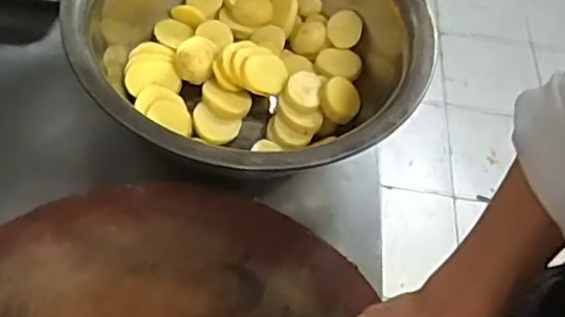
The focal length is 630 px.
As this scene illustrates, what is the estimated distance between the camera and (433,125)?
179.5 cm

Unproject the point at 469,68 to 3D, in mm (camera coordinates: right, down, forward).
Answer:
(551, -272, 1886)

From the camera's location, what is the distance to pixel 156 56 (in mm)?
783

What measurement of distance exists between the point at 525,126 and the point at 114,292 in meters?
0.38

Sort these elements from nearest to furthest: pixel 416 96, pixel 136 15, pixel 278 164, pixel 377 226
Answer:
pixel 278 164 → pixel 416 96 → pixel 377 226 → pixel 136 15

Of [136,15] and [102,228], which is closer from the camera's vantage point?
[102,228]

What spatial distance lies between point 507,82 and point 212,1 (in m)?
1.35

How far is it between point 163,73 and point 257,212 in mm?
244

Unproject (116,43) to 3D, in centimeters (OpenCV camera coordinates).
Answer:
(-22.1, -15.4, 81.1)

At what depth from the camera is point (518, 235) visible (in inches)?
17.68

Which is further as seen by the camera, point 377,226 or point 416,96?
point 377,226

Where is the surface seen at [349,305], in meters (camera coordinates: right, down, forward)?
(0.060, 0.132, 0.597)

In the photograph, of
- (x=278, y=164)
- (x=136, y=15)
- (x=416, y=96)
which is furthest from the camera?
(x=136, y=15)

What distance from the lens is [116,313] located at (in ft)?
1.86

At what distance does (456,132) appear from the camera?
1.82 meters

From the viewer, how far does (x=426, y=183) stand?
1728 mm

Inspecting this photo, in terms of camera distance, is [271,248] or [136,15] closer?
[271,248]

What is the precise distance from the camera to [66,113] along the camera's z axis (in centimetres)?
80.8

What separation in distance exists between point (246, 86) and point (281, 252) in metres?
0.23

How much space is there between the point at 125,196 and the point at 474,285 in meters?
0.34

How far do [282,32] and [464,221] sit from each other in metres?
1.05

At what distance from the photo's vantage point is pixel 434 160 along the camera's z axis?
175.6 centimetres

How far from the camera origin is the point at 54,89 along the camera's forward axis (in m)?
0.80
